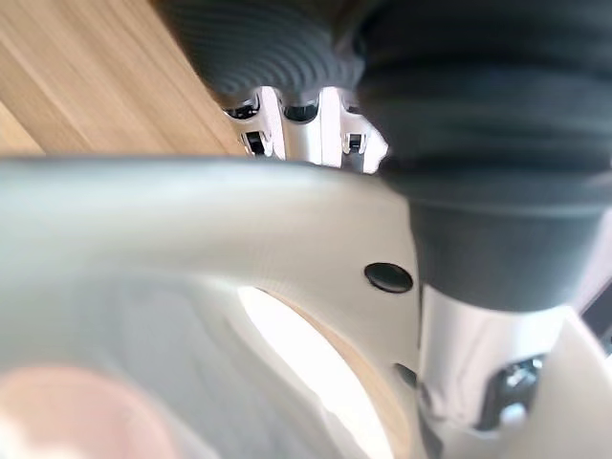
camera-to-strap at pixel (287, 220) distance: 8.3 centimeters
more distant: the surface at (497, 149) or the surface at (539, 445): the surface at (539, 445)
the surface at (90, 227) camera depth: 9.1 centimeters
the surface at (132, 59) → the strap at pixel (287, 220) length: 11.1 centimeters
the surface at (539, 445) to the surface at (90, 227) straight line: 13.6 centimeters
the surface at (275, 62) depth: 7.0 centimeters
